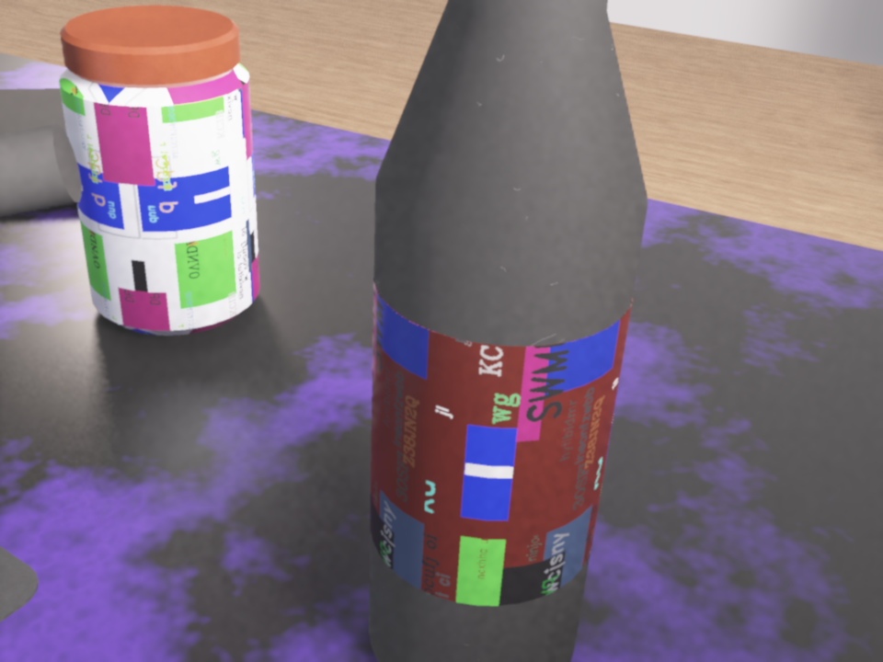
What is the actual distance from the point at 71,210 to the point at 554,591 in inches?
14.63

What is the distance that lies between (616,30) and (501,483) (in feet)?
15.189

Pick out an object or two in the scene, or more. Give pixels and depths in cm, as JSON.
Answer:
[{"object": "jar", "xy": [163, 165], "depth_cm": 37.9}]

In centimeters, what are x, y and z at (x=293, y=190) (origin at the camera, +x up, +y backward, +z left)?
(7.8, -55.8, 8.2)

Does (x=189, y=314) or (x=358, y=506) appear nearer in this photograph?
(x=358, y=506)

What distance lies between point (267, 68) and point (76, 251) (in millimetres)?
3520

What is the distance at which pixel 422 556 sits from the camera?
0.805 ft

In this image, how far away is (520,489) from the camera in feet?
0.753

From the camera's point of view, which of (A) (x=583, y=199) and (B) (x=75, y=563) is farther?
(B) (x=75, y=563)

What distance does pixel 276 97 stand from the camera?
3546 millimetres

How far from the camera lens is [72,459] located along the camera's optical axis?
351mm

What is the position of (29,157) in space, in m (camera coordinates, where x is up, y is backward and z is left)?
(0.046, -0.267, 0.109)

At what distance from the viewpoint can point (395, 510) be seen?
246 millimetres

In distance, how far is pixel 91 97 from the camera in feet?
1.211

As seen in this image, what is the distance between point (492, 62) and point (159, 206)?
0.747 feet

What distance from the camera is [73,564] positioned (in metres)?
0.308

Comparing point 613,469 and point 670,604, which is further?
point 613,469

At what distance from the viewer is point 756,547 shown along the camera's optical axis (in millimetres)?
329
